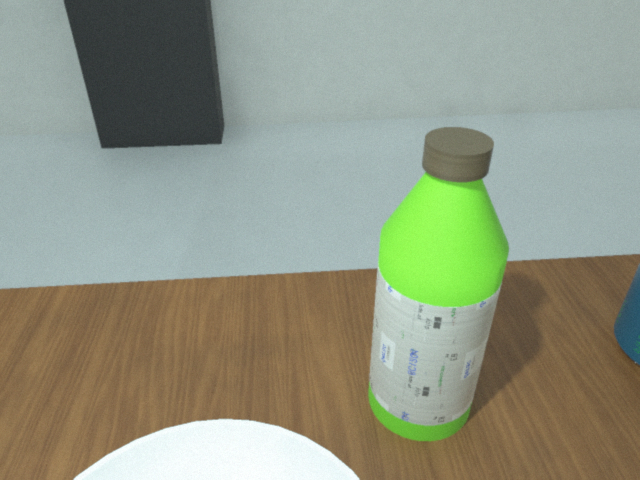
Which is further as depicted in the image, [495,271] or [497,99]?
[497,99]

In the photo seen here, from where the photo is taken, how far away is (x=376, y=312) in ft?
0.952

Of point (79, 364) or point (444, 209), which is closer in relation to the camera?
point (444, 209)

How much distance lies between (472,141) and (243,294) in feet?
0.782

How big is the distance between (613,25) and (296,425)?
314.2 cm

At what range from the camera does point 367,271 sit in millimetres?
442

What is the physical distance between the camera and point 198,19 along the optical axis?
91.83 inches

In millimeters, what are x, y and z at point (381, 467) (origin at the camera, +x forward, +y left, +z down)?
(298, -34, 127)

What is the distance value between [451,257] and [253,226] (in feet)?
6.072

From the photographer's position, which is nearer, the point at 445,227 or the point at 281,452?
the point at 445,227

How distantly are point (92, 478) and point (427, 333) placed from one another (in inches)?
6.71

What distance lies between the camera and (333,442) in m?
0.311

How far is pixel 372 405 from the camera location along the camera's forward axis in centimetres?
32.7

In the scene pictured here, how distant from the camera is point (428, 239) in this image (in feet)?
0.796

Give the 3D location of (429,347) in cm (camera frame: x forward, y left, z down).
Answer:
(26.8, -5.5, 5.4)

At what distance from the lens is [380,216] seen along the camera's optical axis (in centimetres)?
212.0

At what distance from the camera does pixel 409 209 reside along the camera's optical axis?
25.1 centimetres

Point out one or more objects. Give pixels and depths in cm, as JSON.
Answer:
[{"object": "bottle", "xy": [437, 290], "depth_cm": 24.7}]
